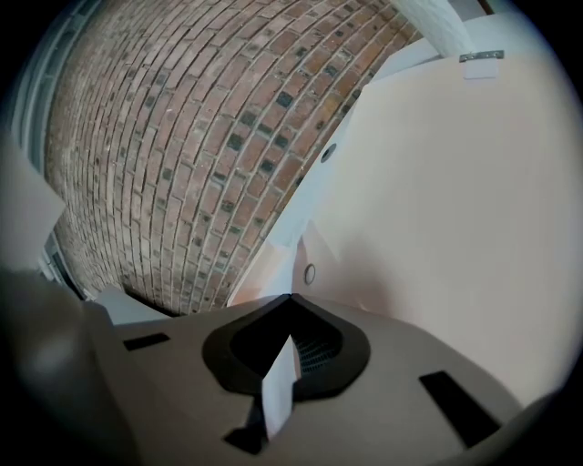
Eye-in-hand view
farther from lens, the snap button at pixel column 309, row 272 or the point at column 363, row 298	the snap button at pixel column 309, row 272
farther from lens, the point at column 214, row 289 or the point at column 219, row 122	the point at column 214, row 289
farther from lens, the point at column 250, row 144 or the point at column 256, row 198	the point at column 256, row 198
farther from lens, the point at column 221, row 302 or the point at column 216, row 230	the point at column 221, row 302
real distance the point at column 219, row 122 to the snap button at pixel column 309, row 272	0.452 metres
